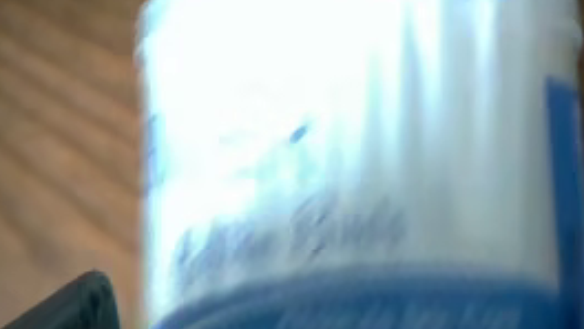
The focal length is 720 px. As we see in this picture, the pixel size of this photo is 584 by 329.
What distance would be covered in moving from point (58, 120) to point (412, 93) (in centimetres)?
17.2

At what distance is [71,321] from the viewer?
88mm

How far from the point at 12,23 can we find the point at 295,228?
203mm

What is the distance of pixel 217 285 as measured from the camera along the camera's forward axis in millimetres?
90

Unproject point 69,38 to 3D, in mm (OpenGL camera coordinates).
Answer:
(-72, 42, -239)

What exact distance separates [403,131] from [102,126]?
153 millimetres

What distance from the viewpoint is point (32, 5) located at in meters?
0.252

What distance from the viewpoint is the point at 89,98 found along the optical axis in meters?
0.230

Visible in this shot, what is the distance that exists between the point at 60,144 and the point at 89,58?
29 millimetres

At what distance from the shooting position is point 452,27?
0.091 meters

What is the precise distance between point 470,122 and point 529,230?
0.050 feet

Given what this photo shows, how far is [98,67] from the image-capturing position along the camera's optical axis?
0.230 meters

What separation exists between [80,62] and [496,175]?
0.176 meters

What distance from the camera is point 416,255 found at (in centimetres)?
8.6

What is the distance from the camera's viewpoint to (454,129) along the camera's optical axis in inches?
3.50

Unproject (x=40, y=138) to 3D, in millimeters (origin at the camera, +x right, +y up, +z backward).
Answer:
(-80, 9, -239)

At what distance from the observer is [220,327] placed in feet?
0.293

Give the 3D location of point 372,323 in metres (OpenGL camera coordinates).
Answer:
(0.010, -0.018, -0.085)
